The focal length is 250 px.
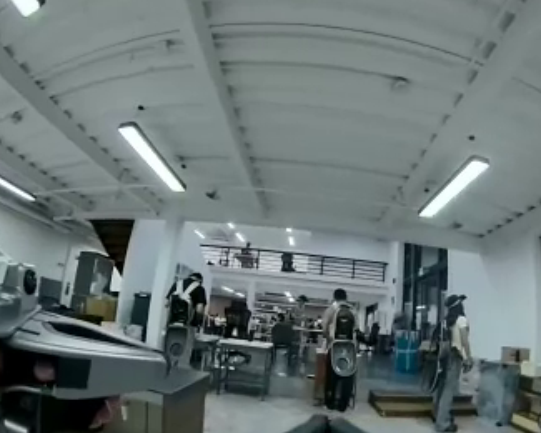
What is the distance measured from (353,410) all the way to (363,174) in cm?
322.6

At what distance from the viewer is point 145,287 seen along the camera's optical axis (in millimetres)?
4676

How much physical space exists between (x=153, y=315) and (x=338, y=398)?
3.294m

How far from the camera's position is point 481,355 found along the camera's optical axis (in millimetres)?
2788

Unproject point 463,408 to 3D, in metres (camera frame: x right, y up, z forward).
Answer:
(2.651, -2.541, 2.106)

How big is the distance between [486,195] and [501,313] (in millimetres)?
1940

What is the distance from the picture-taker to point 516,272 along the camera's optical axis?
260.5cm

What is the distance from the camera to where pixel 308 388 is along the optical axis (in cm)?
321.1

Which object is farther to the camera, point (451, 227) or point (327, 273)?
point (327, 273)

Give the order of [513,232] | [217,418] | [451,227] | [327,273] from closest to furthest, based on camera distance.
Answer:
[217,418] → [513,232] → [451,227] → [327,273]

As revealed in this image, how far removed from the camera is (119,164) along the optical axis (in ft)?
12.032

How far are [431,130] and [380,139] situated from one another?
51.8cm

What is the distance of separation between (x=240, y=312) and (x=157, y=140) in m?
3.154

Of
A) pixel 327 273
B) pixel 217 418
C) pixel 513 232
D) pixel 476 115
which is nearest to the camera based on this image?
pixel 476 115

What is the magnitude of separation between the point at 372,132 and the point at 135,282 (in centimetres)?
471.2

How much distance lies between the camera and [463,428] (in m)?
1.665

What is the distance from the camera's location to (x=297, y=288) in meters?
5.414

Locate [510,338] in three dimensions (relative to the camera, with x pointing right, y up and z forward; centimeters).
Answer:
(352.5, -158.9, 233.6)

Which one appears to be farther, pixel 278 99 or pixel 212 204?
pixel 212 204

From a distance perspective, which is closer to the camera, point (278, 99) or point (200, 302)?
point (278, 99)

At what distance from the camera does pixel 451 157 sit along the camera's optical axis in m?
2.324

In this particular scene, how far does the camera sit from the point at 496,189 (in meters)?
2.498

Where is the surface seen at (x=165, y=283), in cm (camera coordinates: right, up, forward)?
(-183.3, -107.3, 418.0)
